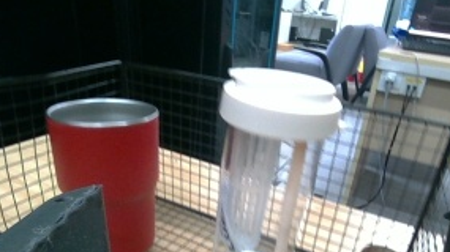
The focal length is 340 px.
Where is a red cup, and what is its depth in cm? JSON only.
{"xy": [101, 129], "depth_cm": 24.4}
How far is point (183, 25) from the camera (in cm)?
133.3
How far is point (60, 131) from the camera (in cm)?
24.7
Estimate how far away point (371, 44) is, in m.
3.279
